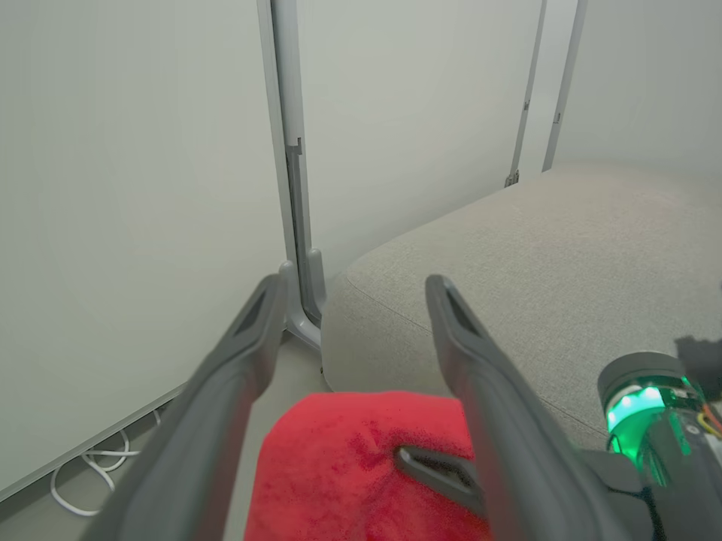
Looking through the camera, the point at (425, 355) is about 46.2 centimeters away.
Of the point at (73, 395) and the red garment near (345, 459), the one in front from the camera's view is the red garment near (345, 459).
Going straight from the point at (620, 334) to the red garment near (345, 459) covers 40.9 centimeters.
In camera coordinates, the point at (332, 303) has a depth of 60.0 centimeters.
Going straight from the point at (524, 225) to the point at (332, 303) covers 36.7 centimeters.
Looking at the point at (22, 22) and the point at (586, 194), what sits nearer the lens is the point at (22, 22).
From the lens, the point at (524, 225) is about 64.8 centimeters away.
